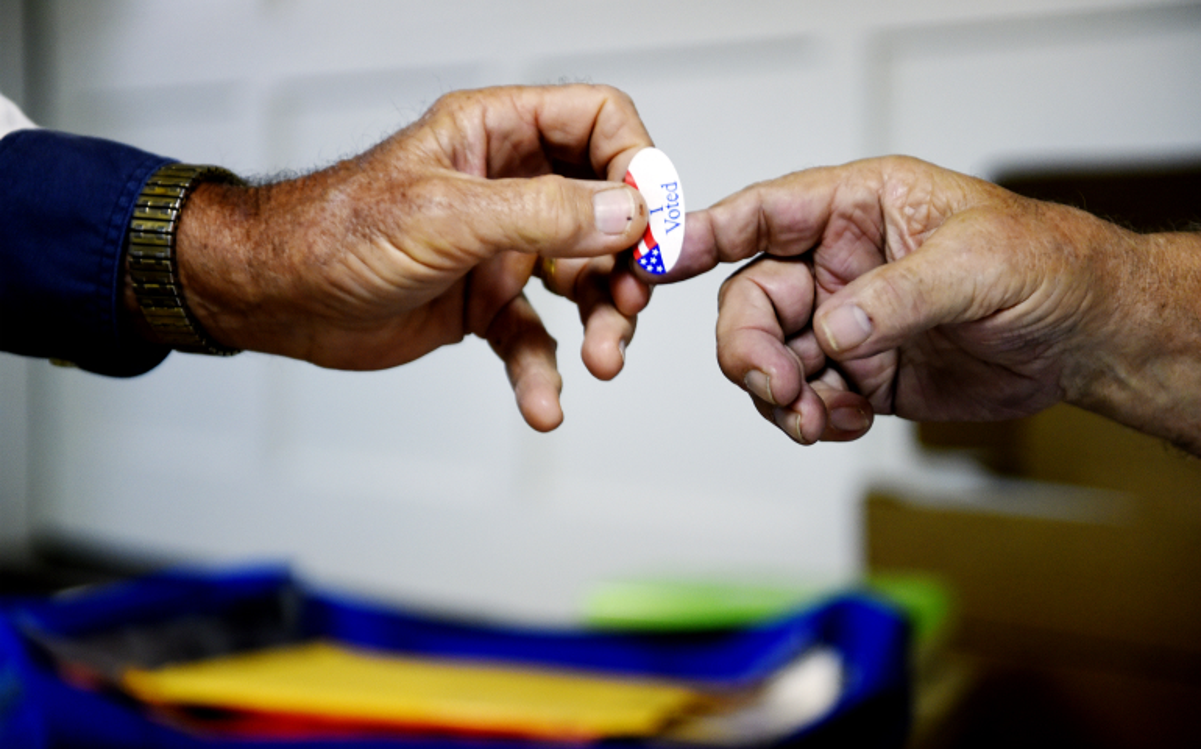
straight-line distance the gold wristwatch @ <162, 256> to the yellow envelope @ <417, 693>: 30 cm
the yellow envelope max extent: 30 cm
the gold wristwatch camera range: 50 cm
the yellow envelope depth from viewpoint: 70 cm
